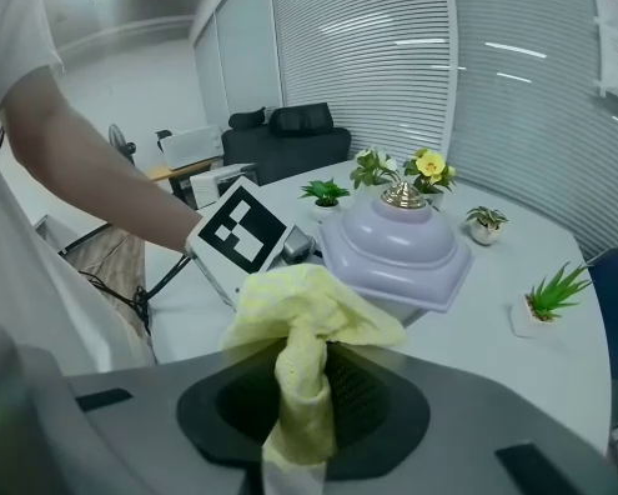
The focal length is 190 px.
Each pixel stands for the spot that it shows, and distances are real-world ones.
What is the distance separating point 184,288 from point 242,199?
0.253 meters

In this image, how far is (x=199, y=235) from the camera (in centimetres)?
11.5

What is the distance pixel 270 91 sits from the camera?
47.30 inches

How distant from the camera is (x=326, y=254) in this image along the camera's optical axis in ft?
0.288

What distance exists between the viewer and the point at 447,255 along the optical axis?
68 mm

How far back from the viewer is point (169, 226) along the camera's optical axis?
0.163 m

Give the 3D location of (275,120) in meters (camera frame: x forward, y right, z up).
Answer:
(0.928, -0.187, 0.715)

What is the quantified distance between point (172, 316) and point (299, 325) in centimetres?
26.3

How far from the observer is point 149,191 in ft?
0.482

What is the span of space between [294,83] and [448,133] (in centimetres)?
102.2

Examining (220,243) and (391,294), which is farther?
(220,243)

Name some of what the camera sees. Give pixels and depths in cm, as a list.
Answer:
- cloth (301, 338): 9.3 cm

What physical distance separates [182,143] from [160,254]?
130.8cm

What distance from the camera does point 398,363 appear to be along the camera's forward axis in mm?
67

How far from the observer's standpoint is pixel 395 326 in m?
0.087

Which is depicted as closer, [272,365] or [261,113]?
[272,365]

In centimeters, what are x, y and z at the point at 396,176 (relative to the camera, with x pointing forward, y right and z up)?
(42.1, 21.5, 17.2)
